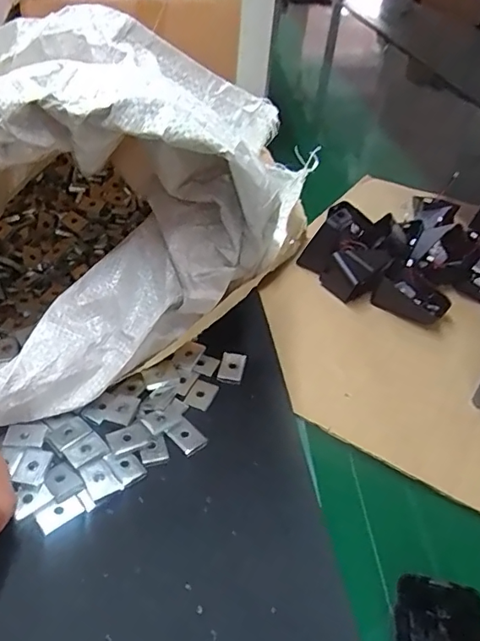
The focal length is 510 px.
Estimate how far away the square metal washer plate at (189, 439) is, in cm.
37.5
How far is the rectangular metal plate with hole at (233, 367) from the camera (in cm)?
43.1
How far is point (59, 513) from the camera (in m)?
0.327
